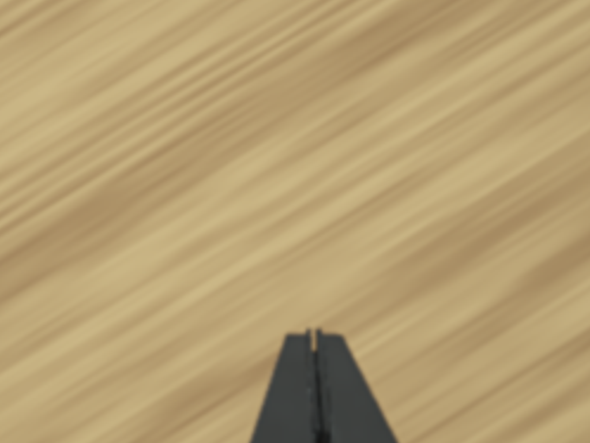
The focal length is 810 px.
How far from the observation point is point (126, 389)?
0.221 meters

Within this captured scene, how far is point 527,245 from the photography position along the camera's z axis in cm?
22.6

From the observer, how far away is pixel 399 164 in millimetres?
237

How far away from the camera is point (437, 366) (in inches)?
8.55

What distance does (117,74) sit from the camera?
0.254 m

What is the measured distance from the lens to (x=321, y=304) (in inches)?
8.87
